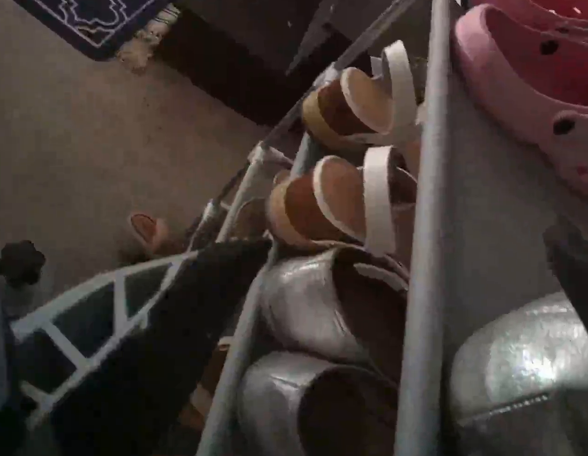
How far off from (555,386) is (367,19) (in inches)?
36.31

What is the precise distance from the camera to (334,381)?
0.921ft

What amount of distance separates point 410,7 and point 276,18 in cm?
69.9

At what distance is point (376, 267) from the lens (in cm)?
32.3

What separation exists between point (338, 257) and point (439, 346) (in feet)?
0.457

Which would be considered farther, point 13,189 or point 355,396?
point 13,189

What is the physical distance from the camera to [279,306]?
12.48 inches

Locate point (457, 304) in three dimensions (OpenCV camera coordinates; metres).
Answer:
(0.066, 0.034, 0.186)

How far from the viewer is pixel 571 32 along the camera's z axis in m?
0.310

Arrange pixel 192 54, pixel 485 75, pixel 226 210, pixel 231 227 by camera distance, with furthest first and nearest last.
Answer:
1. pixel 192 54
2. pixel 226 210
3. pixel 231 227
4. pixel 485 75

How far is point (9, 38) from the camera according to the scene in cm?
83.2

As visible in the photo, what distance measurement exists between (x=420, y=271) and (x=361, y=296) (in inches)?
5.22

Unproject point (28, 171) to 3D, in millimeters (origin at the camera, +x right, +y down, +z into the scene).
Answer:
(-448, -85, 789)

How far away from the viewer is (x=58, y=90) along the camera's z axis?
2.825 feet

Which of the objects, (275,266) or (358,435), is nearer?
(358,435)

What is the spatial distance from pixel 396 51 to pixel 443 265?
234 millimetres

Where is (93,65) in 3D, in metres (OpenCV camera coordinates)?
(-0.411, -0.312, 0.913)

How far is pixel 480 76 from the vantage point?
275 millimetres

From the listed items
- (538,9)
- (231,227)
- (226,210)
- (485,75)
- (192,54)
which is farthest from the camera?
(192,54)

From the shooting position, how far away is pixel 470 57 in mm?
273

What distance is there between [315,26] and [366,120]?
0.745m

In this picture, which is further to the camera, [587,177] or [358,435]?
[587,177]

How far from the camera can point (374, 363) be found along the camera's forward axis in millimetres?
302
